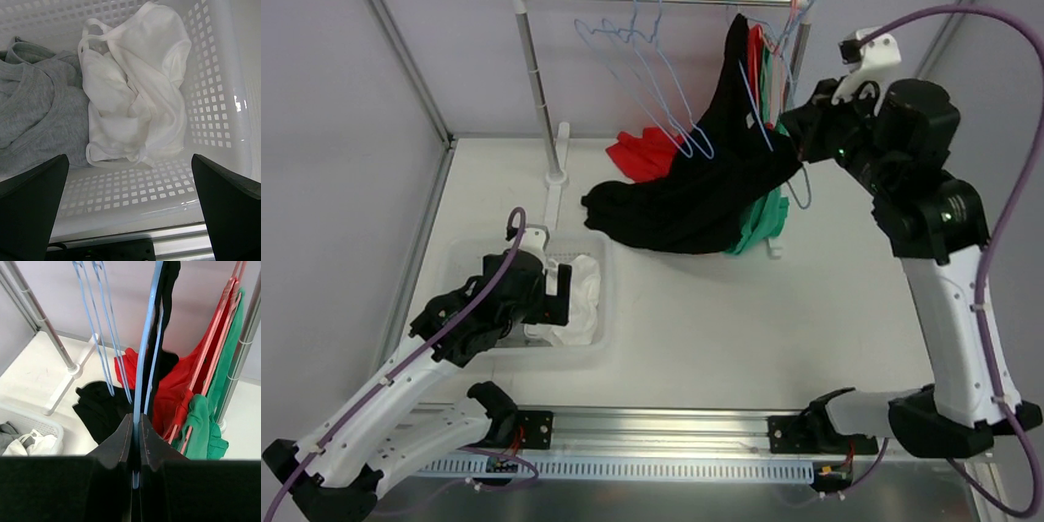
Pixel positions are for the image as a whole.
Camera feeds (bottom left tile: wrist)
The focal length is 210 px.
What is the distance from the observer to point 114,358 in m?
0.807

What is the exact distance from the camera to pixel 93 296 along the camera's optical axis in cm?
69.0

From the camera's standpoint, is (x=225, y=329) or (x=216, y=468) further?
(x=225, y=329)

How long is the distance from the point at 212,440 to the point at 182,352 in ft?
1.095

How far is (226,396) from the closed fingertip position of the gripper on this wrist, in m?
0.364

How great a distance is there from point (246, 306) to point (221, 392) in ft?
0.659

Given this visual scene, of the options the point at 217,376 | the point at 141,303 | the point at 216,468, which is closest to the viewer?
the point at 216,468

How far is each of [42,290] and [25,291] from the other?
308 millimetres

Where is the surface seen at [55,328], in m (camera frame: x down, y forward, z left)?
(-0.276, 0.945, 0.328)

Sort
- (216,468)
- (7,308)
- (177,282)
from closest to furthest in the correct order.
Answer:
(216,468) < (177,282) < (7,308)

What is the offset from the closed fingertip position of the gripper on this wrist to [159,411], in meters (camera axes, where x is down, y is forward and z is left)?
(0.037, 0.437, -0.076)

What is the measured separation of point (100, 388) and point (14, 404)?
317mm

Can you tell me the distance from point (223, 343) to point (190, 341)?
0.921ft

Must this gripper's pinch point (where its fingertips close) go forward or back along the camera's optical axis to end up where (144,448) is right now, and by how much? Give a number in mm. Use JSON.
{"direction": "back", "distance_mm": 62}

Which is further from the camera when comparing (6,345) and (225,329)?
(6,345)

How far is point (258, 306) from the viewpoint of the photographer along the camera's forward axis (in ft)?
0.880

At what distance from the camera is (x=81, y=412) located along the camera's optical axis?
2.280ft

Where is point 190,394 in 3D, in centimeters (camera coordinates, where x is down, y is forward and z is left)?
(0.4, 29.0, -8.2)

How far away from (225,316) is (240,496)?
0.479 meters

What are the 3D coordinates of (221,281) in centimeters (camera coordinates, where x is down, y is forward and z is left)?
(-25.6, 48.7, -21.1)

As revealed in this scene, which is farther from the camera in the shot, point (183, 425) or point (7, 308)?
point (7, 308)

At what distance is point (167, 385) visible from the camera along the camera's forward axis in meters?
0.641

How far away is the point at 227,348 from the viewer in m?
0.436

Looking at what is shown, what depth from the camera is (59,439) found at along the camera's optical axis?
55.2cm

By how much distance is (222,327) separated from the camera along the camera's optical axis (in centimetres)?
43.1

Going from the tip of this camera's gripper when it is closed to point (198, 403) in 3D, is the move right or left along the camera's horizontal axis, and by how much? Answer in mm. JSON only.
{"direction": "right", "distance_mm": 86}

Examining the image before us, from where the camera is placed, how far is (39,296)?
0.808 metres
